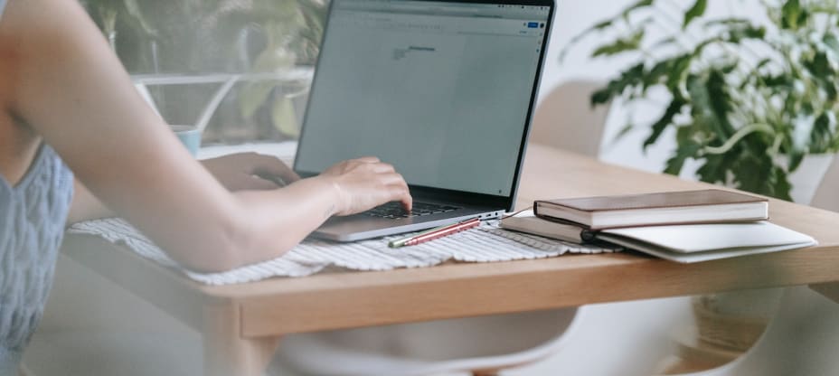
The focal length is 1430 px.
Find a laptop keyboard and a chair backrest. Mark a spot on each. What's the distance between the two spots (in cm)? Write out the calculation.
Laptop keyboard: pixel (403, 213), depth ≈ 147.2 cm
Chair backrest: pixel (570, 118), depth ≈ 280.3 cm
Offset across the image ≈ 35.3 cm
Depth offset = 280.3 - 147.2 = 133.1 cm
Distance = √(offset across the image² + depth offset²) = √(35.3² + 133.1²) = 137.7 cm
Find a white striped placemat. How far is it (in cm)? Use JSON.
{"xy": [358, 250], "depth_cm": 132.4}
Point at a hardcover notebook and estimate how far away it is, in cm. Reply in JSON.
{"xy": [656, 209], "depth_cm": 136.7}
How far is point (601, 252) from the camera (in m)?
1.344
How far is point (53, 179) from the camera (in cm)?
130.0
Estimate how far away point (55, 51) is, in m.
1.151
